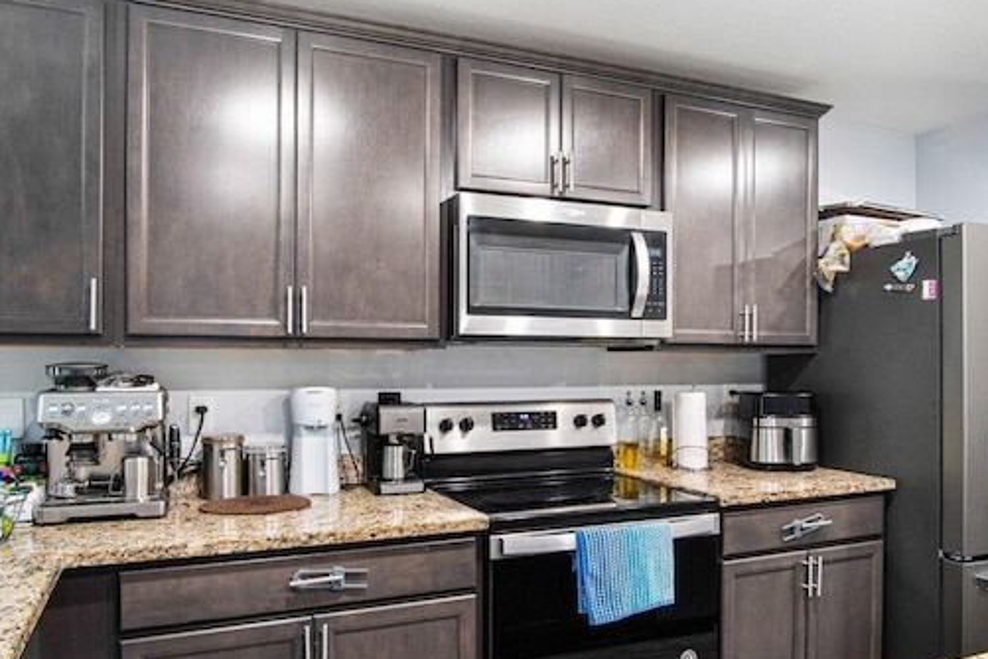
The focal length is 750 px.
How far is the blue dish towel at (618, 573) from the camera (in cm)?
211.1
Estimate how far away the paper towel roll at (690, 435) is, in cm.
282.4
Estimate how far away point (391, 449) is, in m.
2.38
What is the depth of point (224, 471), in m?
2.24
